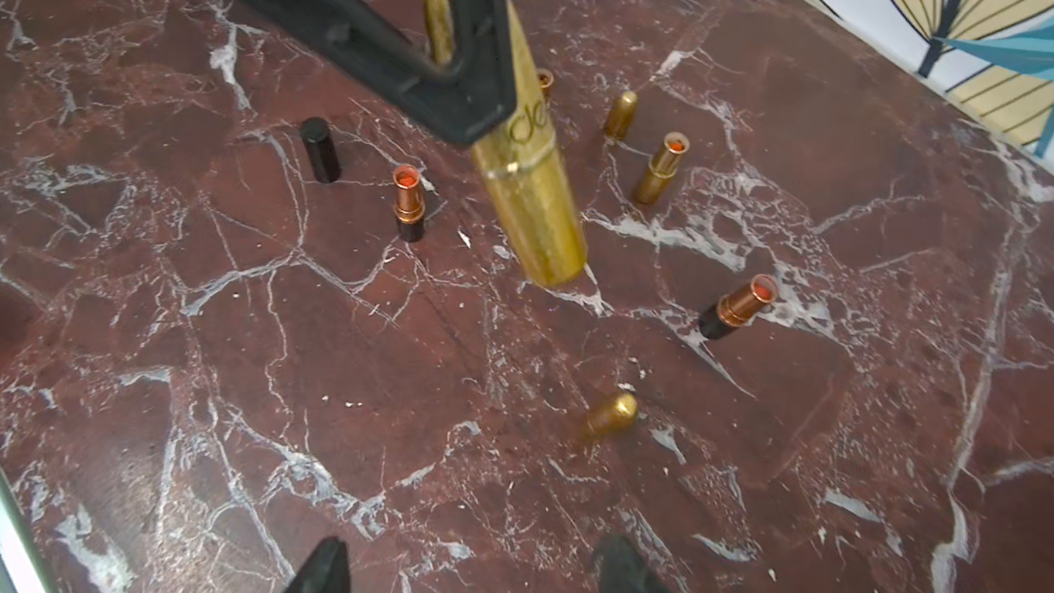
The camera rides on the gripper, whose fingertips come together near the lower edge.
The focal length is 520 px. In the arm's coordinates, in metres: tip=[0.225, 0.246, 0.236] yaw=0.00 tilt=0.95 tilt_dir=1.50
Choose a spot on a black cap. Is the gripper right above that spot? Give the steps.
Black cap: at (315, 135)
Going straight down, the gripper lands at: (435, 560)
Gap right in the image ~ -0.091 m
Gap up in the image ~ 0.236 m
Image right, in the arm's axes = (cos(yaw), sin(yaw)) = (cos(0.00), sin(0.00)) = (1.000, 0.000)
Image up, in the arm's axes = (-sin(yaw), cos(yaw)) = (0.000, 1.000)
Move = gap right * image right + gap up * image up = -0.091 * (1.000, 0.000) + 0.236 * (0.000, 1.000) = (-0.091, 0.236) m
New position = tip + move = (0.225, 0.246) + (-0.091, 0.236) = (0.134, 0.482) m
Length of the move = sqrt((-0.091)**2 + 0.236**2) = 0.253 m
Lined up (within 0.02 m)? 0.253 >= 0.02, so no
